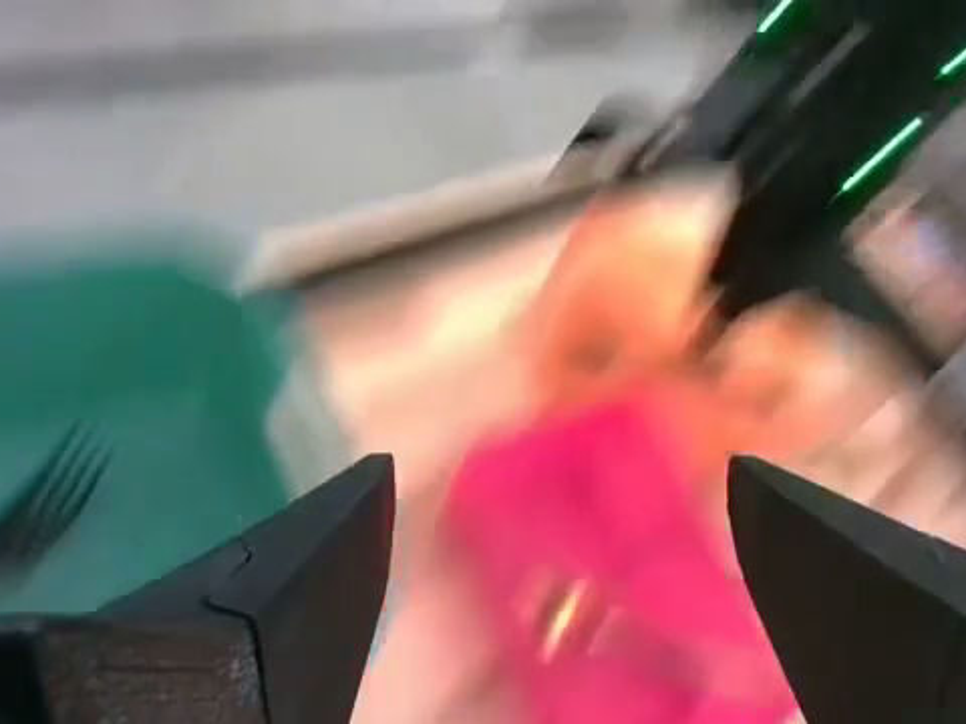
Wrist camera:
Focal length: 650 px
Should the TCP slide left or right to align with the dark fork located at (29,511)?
left

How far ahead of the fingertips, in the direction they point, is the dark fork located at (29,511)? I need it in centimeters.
14.6 cm

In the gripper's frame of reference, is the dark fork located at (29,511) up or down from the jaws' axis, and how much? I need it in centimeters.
10.0 cm down

